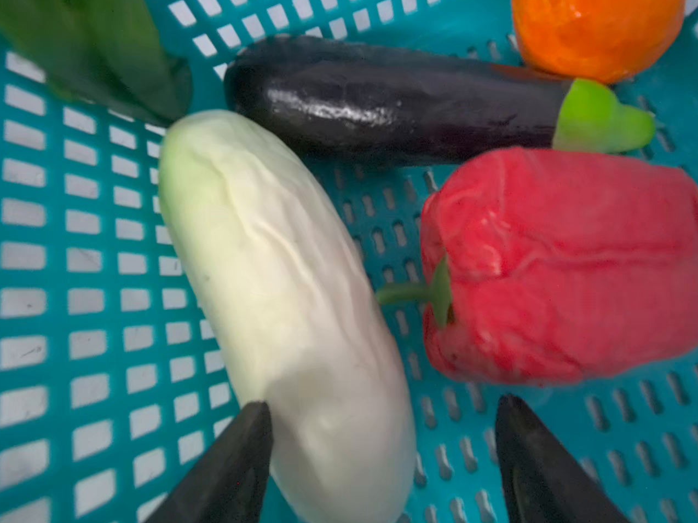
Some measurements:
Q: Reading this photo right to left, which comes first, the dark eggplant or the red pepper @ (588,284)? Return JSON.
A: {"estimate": "the red pepper"}
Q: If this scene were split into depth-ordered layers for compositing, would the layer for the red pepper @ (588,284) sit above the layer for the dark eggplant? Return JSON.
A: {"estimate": "yes"}
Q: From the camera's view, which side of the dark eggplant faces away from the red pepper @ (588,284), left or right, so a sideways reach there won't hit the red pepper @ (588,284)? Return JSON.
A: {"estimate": "left"}
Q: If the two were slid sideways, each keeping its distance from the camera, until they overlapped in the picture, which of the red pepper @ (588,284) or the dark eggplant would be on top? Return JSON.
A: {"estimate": "the red pepper"}
